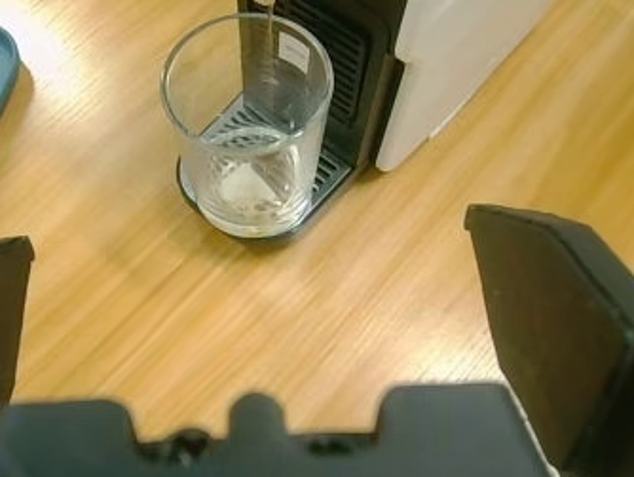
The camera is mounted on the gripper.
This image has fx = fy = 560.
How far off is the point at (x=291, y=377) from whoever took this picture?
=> Roughly 0.291 m.
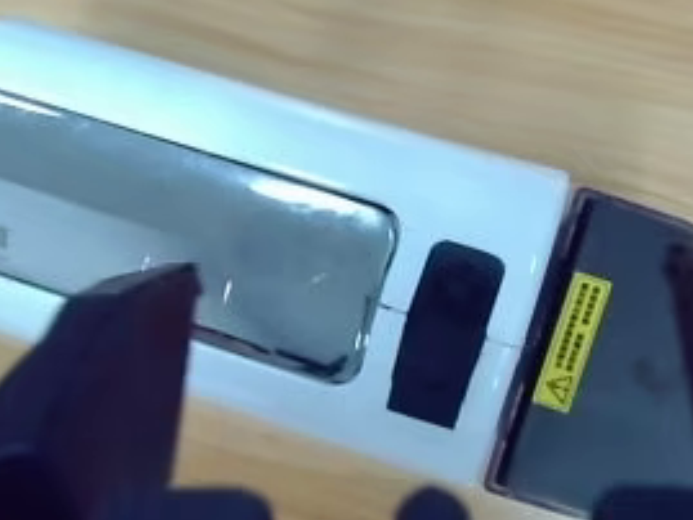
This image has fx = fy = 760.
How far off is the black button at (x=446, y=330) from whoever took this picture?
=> Roughly 0.196 m.
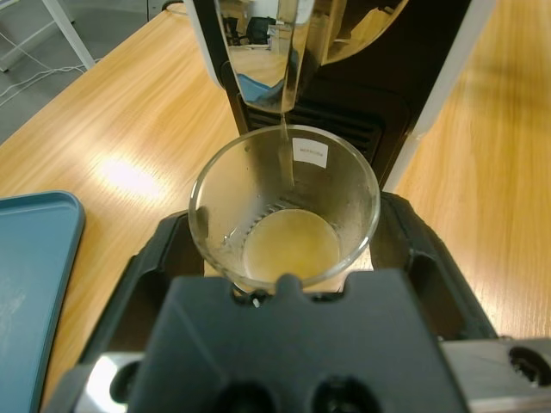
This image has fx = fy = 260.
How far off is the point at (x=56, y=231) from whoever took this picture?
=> Roughly 0.222 m.
